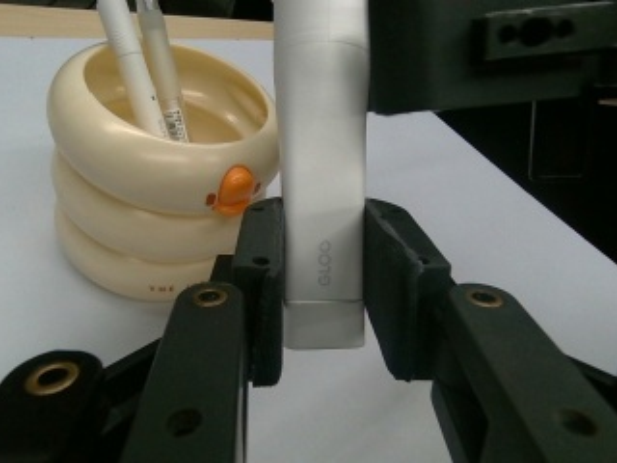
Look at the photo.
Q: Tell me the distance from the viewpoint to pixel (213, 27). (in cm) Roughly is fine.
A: 50 centimeters
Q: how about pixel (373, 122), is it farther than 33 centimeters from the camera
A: Yes
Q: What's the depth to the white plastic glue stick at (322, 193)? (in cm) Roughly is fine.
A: 9 centimeters
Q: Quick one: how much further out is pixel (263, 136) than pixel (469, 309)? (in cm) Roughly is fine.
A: 11 centimeters
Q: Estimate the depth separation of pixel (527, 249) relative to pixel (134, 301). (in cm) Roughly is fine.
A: 18 centimeters
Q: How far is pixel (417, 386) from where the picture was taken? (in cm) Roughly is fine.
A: 24 centimeters
